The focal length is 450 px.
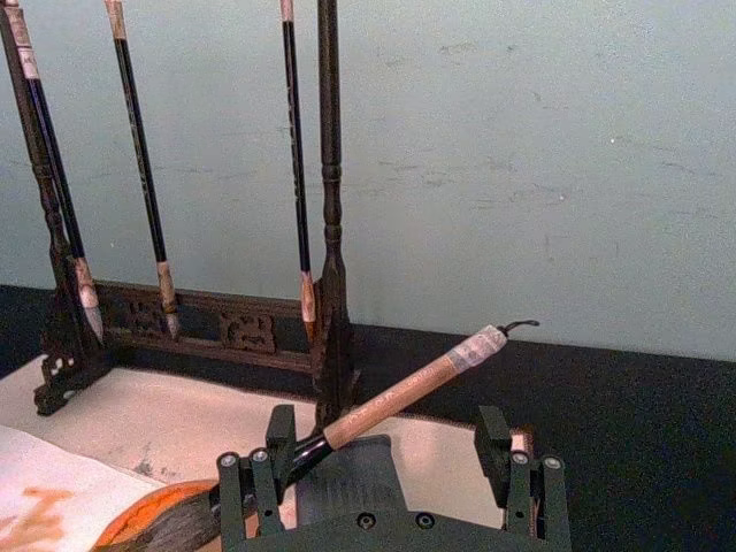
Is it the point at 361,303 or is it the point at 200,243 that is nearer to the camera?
the point at 361,303

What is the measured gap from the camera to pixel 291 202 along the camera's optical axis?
0.51 m

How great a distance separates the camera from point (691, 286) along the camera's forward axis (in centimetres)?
42.5

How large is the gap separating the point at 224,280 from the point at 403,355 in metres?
0.26

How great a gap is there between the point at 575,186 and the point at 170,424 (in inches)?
16.39

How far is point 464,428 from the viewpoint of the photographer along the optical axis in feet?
1.17

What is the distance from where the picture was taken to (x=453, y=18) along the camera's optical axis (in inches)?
15.62

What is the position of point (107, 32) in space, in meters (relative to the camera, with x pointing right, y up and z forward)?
(-0.284, 0.268, 0.494)

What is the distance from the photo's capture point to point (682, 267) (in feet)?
1.38

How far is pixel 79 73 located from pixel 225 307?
379mm

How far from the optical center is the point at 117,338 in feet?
1.32

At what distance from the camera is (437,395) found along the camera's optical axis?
40.4cm

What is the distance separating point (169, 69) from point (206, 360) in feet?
1.04

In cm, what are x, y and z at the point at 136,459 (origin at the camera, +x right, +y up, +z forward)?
(-17.3, -13.8, 33.9)

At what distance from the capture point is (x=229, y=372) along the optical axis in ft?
1.44

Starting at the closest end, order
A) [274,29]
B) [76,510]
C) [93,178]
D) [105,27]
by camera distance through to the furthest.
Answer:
1. [76,510]
2. [274,29]
3. [105,27]
4. [93,178]

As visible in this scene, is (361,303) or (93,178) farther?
(93,178)

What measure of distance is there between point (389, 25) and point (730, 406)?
1.437ft

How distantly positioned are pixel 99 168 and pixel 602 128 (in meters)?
0.57

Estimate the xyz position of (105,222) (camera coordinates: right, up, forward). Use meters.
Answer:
(-0.345, 0.071, 0.596)

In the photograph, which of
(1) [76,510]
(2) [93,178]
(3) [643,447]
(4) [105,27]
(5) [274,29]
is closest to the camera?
(1) [76,510]

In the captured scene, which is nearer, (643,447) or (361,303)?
(643,447)

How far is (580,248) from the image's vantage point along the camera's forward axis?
44.1cm
